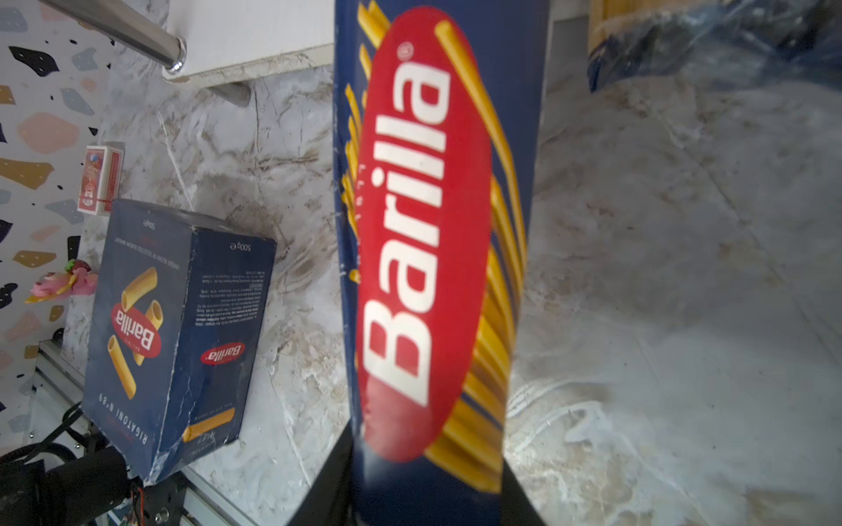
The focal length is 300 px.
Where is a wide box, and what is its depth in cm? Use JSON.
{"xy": [185, 272], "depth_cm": 22.6}
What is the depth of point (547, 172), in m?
0.197
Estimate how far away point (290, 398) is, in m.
0.271
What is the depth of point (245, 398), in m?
0.290
